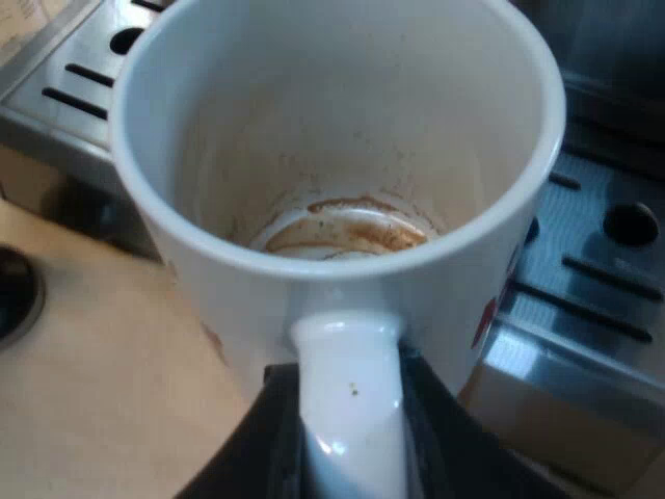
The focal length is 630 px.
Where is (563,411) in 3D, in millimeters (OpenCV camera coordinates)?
(72, 49, 207)

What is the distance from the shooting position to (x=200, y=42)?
135 mm

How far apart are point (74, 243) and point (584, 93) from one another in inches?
9.30

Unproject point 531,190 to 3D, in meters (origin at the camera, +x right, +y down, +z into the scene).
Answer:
(0.032, -0.012, 0.106)

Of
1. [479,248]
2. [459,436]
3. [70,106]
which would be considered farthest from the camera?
[70,106]

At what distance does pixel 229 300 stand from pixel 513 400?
0.449ft

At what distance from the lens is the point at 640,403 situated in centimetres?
19.6

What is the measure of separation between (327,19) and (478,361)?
119 millimetres

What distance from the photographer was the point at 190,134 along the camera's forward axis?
0.469ft

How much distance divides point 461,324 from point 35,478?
0.632 feet

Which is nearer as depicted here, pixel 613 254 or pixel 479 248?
pixel 479 248

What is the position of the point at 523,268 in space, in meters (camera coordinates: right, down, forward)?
(0.063, 0.003, 0.221)

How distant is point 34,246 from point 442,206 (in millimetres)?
212

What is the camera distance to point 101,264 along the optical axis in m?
0.295

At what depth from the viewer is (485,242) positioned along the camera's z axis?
106 millimetres

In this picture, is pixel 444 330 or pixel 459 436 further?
pixel 444 330

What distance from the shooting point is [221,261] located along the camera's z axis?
0.325ft

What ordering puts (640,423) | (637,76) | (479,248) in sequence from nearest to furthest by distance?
(479,248) < (640,423) < (637,76)

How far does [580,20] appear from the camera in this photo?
242mm

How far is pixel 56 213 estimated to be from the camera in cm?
28.6

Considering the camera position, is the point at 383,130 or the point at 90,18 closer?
the point at 383,130

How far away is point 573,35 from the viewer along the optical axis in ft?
0.812

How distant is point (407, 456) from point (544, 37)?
21.2cm
